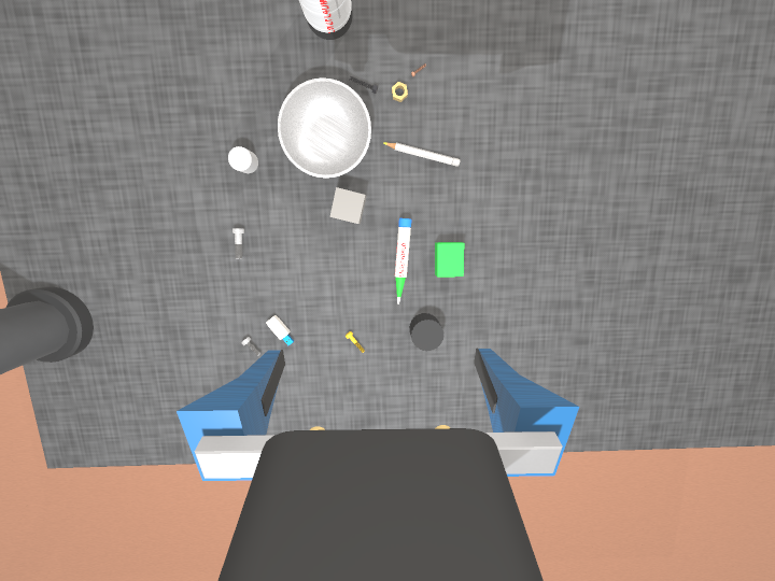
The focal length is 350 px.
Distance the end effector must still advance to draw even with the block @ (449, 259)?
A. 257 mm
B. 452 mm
A
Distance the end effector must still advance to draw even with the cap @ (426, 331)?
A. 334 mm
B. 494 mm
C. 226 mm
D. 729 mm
C
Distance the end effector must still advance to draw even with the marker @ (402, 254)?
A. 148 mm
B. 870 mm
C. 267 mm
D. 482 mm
C
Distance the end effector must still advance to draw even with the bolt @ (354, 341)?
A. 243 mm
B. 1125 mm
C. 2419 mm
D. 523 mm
A
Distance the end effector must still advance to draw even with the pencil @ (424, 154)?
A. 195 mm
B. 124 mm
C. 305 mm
C
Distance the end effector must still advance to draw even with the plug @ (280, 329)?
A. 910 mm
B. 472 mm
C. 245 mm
C
